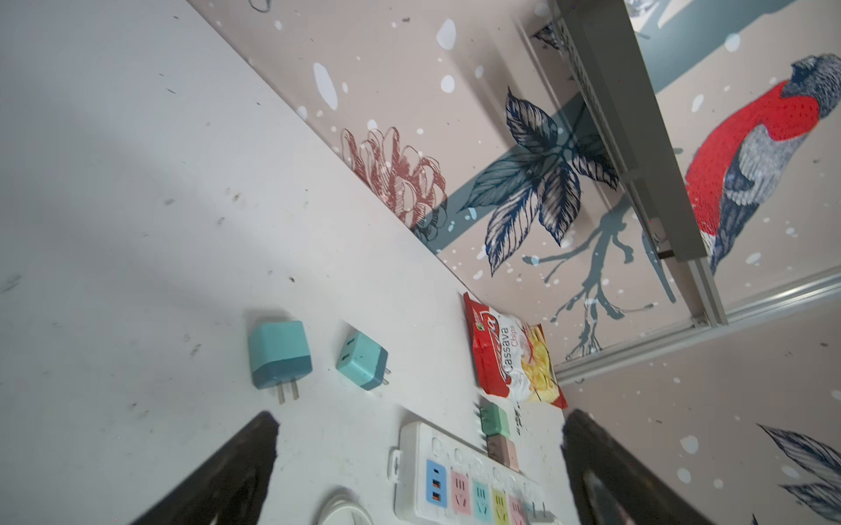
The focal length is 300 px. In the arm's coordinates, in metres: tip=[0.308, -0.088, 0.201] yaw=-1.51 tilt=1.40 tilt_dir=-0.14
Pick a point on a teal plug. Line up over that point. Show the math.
Teal plug: at (278, 348)
Where the gripper would land: (170, 512)
Error right in the picture ≈ 0.015 m
Error up in the picture ≈ 0.097 m
Picture right, in the arm's axes = (cos(yaw), sin(yaw)) = (cos(-1.51), sin(-1.51)) = (0.061, -0.998)
Picture up, in the arm's axes = (-sin(yaw), cos(yaw)) = (0.998, 0.061)
Move = error right × picture right + error up × picture up = 0.015 × (0.061, -0.998) + 0.097 × (0.998, 0.061) = (0.098, -0.009) m
Goal = tip + move = (0.308, -0.088) + (0.098, -0.009) = (0.406, -0.097) m
Length of the move = √(0.098² + (-0.009)²) = 0.098 m
Lined up to begin with (within 0.02 m)? 0.098 ≥ 0.02, so no
